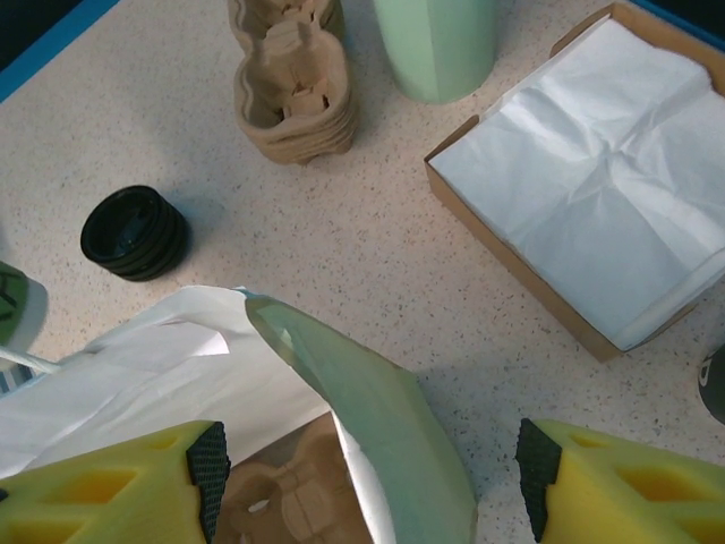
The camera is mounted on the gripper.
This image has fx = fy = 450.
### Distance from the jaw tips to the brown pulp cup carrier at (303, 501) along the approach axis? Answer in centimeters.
15.1 cm along the approach axis.

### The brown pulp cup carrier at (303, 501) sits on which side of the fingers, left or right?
I'd say left.

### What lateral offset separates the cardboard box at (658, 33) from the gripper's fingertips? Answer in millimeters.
Approximately 230 mm right.

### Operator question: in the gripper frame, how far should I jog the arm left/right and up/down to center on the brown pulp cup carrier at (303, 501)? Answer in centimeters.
Shift 4.8 cm left and 22.2 cm down.

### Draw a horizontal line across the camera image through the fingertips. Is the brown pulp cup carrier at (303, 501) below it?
Yes.

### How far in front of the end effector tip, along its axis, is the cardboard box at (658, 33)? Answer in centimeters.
It's 33.0 cm.

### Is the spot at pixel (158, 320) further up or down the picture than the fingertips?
The spot at pixel (158, 320) is further up in the picture.

